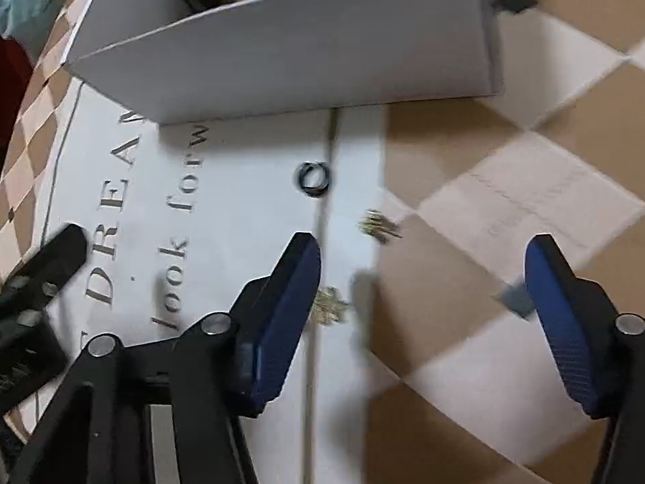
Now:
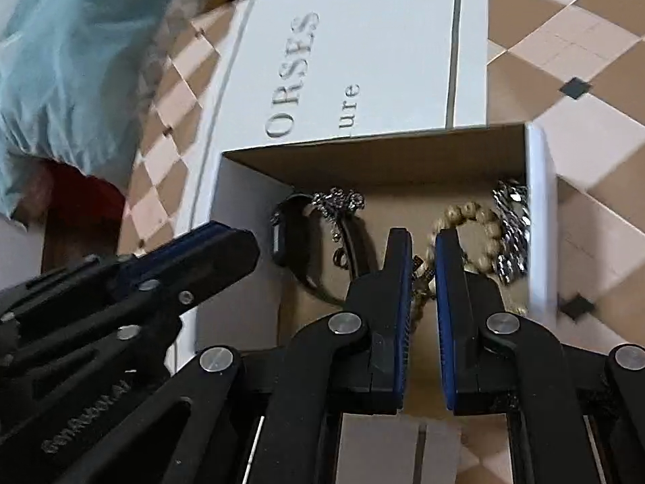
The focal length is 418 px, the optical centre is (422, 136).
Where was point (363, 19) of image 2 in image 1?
out of view
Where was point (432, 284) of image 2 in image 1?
out of view
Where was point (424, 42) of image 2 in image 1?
out of view
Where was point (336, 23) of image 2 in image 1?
out of view
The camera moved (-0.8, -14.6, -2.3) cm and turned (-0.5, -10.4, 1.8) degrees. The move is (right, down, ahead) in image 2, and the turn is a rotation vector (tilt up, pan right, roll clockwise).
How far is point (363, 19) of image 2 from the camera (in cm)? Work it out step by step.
In image 1: out of view, so can't triangulate
Depth by eye ~ 31.2 cm
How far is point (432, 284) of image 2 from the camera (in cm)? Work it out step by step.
In image 1: out of view, so can't triangulate
Depth by eye ~ 20.0 cm
